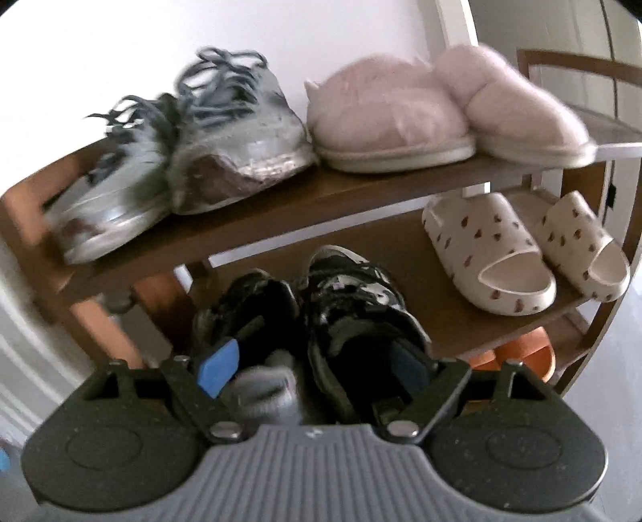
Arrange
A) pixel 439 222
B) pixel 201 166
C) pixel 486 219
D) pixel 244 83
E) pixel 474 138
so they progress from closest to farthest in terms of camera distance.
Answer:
1. pixel 201 166
2. pixel 474 138
3. pixel 244 83
4. pixel 486 219
5. pixel 439 222

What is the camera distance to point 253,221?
0.525 feet

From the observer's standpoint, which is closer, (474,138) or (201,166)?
(201,166)

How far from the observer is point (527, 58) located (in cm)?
33.5

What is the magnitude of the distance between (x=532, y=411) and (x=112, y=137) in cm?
27.8

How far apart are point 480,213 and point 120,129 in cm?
36.6

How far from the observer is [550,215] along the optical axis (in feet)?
0.98

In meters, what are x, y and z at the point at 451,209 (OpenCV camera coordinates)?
(0.172, -0.082, 0.360)

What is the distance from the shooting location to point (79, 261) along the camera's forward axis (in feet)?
0.43

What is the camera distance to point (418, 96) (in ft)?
0.50

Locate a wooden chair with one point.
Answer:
(582,64)

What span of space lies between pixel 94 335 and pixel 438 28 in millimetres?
685

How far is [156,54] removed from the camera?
1.188 ft

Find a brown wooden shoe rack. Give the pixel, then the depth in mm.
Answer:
[361, 197], 160 mm

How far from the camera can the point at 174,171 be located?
133mm

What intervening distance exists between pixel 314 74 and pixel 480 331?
1.511ft

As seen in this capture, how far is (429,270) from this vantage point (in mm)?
362

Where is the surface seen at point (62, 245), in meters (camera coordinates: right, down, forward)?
(-0.150, -0.015, 0.126)

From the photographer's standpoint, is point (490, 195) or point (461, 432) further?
point (490, 195)
